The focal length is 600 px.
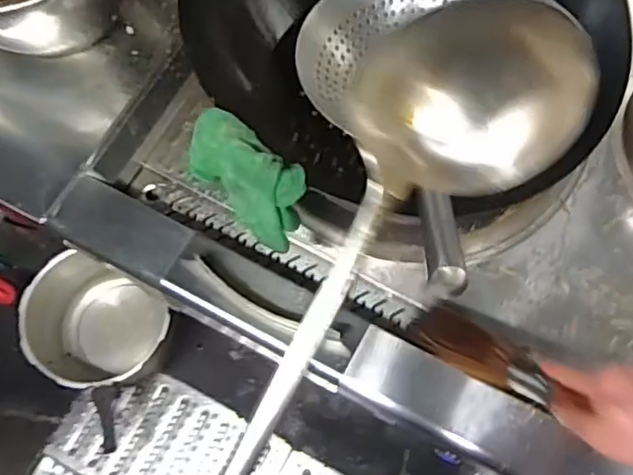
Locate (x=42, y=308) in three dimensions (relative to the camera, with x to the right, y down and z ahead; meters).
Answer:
(-0.626, 0.167, 1.415)

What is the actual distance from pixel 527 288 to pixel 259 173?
399 millimetres

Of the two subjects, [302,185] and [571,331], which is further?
[571,331]

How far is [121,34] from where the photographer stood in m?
0.842

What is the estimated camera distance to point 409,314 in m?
0.746

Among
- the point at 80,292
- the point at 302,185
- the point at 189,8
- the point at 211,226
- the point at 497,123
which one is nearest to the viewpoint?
the point at 497,123

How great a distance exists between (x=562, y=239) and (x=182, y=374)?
1105 mm

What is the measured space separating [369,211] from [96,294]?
1.330 metres

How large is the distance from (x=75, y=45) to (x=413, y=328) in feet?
1.880

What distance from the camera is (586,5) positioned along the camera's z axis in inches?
25.59

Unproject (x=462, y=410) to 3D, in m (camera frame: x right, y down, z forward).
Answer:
(0.346, 0.410, 1.373)

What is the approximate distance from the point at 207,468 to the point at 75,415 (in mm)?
346

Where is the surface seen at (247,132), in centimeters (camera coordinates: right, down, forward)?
(-6.1, -9.4, 55.8)

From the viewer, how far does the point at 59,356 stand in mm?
1492

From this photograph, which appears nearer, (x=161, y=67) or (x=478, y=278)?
(x=478, y=278)

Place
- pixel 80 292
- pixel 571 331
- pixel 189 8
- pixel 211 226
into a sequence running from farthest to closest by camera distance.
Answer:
pixel 80 292 > pixel 211 226 > pixel 571 331 > pixel 189 8

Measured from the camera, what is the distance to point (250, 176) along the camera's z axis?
21.25 inches

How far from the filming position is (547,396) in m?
0.570

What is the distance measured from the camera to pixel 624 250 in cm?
76.7

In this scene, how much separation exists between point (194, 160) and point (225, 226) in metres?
0.208

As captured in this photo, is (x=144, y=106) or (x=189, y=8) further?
(x=144, y=106)

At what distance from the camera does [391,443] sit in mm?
1406

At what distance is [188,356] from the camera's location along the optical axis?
1.594 metres
